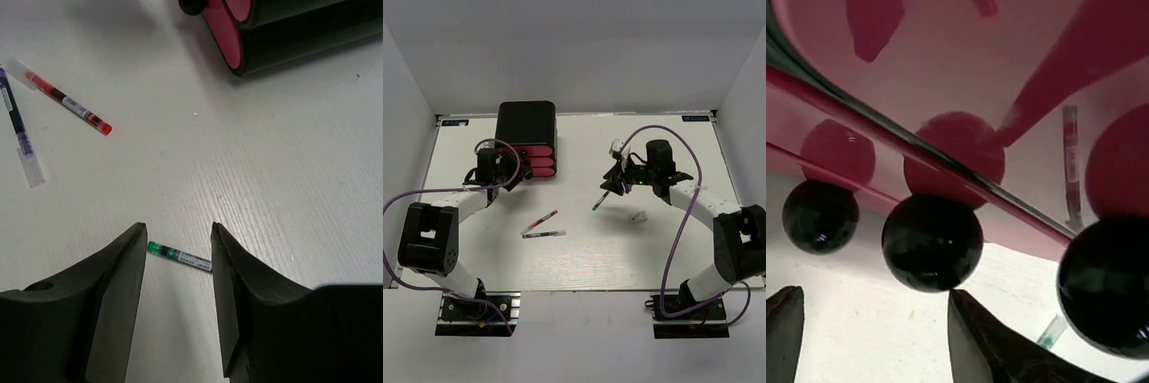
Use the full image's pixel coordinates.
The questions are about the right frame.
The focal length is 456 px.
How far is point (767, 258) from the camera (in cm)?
20.7
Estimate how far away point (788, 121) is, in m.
0.100
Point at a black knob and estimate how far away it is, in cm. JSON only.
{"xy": [930, 243], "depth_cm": 12.9}
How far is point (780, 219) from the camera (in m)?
0.208
